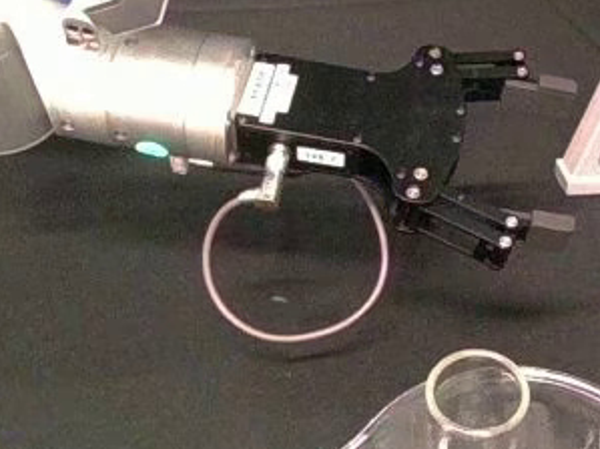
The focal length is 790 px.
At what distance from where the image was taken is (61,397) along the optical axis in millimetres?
373

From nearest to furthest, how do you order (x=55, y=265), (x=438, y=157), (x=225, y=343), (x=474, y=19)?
(x=438, y=157)
(x=225, y=343)
(x=55, y=265)
(x=474, y=19)

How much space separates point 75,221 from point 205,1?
32.1 centimetres

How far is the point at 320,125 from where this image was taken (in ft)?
1.10

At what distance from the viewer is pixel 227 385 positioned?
37.5 cm

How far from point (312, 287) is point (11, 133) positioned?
163 millimetres

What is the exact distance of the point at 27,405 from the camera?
0.37 metres

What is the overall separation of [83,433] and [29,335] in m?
0.07

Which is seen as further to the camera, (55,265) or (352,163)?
(55,265)

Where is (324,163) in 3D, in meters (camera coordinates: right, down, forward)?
(0.011, -0.027, 0.345)

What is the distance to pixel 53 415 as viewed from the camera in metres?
0.37

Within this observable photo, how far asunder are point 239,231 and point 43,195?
12.3cm

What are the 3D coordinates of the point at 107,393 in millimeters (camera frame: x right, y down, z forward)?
(-85, 75, 374)

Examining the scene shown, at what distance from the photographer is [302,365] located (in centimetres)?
38.3

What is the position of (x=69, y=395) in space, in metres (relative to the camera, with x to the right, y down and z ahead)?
(-0.101, 0.076, 0.374)

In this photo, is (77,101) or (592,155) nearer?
(77,101)

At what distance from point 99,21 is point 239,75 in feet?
0.20

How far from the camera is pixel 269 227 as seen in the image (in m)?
0.46

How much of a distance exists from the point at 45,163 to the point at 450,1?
0.40 metres

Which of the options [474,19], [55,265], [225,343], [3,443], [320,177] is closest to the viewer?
[3,443]

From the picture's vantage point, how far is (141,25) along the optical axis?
1.004 ft

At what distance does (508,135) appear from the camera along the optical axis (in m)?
0.54
